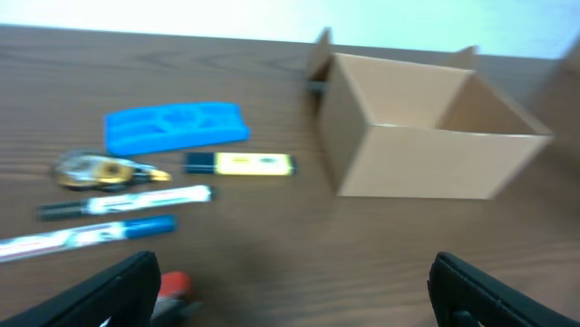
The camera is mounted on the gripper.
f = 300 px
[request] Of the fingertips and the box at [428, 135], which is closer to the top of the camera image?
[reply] The box at [428, 135]
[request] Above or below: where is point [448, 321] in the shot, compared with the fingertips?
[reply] Below
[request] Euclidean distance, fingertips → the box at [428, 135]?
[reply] Around 8.3in
